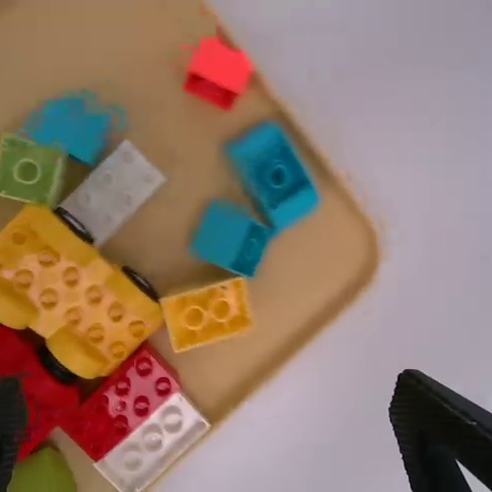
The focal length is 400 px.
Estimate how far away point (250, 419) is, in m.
0.26
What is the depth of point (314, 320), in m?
0.26
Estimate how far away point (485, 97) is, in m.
0.28
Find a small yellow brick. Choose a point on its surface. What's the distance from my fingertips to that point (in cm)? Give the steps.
Where the fingertips would meet: at (210, 395), depth ≈ 9.5 cm
Small yellow brick: at (207, 315), depth ≈ 23.0 cm
Ahead = object depth - fingertip depth = 23.0 - 9.5 = 13.5 cm
Right of the fingertips ≈ -0.1 cm
Down from the fingertips ≈ 0.3 cm
Total distance = √(ahead² + right² + down²) = √(13.5² + (-0.1)² + 0.3²) = 13.5 cm
